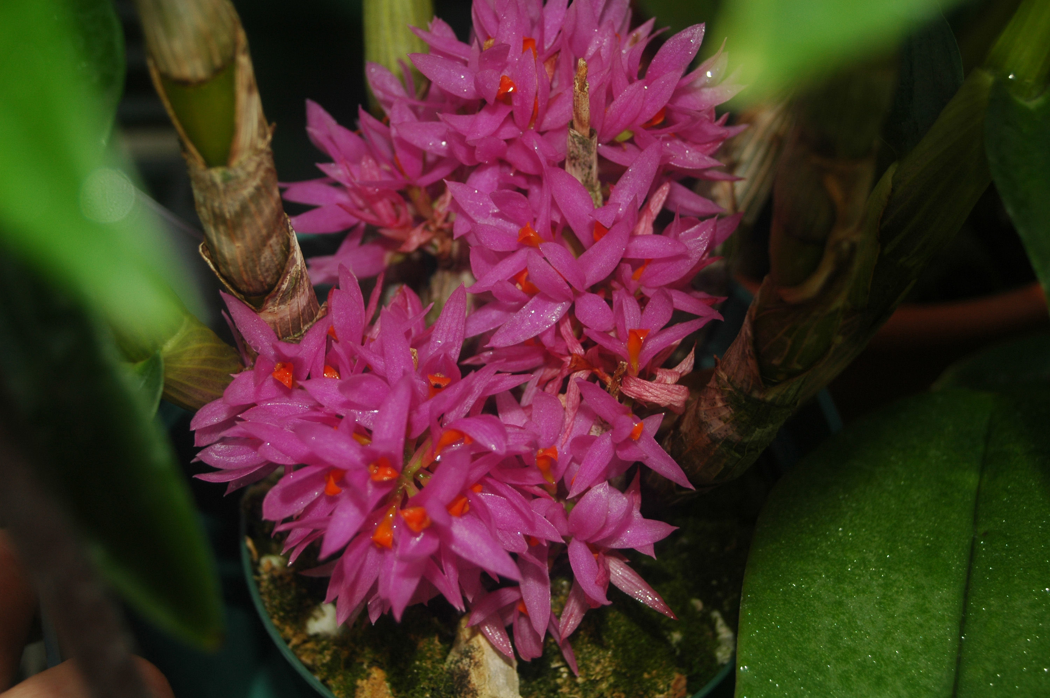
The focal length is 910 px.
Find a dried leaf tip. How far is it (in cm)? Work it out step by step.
Location: (581, 100)
Edge pixels: (581, 59), (582, 134)
Apparent span = √((582 - 581)² + (134 - 59)²) = 75 px
Real span ≈ 1.4 cm
Depth = focal length · real span / apparent span = 910 · 1.4 / 75 = 17.0 cm
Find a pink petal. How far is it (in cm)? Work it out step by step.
Location: (530, 320)
Edge pixels: (488, 345), (568, 301)
Apparent span = √((568 - 488)² + (345 - 301)²) = 91 px
Real span ≈ 1.7 cm
Depth = focal length · real span / apparent span = 910 · 1.7 / 91 = 17.0 cm
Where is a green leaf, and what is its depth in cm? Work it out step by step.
Location: (923, 84)
Edge pixels: (898, 156), (943, 16)
Apparent span = √((943 - 898)² + (156 - 16)²) = 147 px
Real span ≈ 3.1 cm
Depth = focal length · real span / apparent span = 910 · 3.1 / 147 = 19.2 cm
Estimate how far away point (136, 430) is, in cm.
11.0
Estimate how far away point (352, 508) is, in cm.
15.5
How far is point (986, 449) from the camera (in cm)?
20.7
